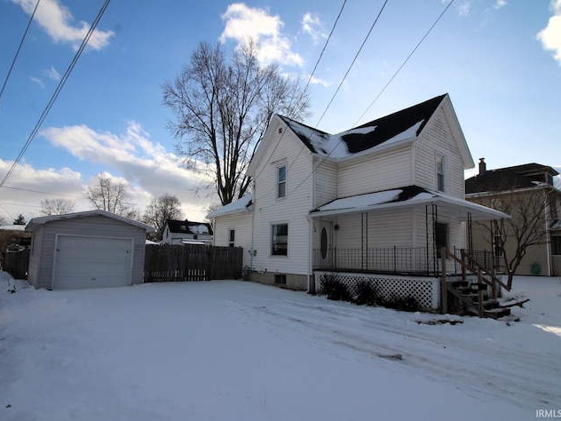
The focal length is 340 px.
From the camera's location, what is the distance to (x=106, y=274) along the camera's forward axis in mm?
13744

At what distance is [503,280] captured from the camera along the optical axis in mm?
19419

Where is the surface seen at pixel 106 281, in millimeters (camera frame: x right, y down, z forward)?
(-6915, 2847, 13713)

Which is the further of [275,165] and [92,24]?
[275,165]

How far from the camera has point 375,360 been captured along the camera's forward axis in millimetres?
5582

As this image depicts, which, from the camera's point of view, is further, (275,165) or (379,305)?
(275,165)

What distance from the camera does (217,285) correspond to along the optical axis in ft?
50.8

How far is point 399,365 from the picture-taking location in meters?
5.36

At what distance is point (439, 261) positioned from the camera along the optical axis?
1271cm

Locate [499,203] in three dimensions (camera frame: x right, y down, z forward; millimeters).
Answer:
(14389, -441, 22606)

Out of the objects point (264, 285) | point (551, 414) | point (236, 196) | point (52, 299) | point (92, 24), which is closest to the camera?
point (551, 414)

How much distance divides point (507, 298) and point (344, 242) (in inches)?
237

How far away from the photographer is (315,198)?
1443 centimetres

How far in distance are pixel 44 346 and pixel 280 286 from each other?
10.7m

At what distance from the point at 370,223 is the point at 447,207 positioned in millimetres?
2810

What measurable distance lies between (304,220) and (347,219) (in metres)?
1.82

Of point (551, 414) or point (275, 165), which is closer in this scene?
point (551, 414)

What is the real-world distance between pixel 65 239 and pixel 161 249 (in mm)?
4143

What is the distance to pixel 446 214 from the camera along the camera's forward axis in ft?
45.0

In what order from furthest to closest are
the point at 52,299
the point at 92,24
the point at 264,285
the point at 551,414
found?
1. the point at 264,285
2. the point at 52,299
3. the point at 92,24
4. the point at 551,414

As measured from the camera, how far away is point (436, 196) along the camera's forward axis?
10014mm

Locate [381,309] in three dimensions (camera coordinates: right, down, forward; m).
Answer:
(3.00, 2.94, 10.22)

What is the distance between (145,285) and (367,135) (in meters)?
11.7
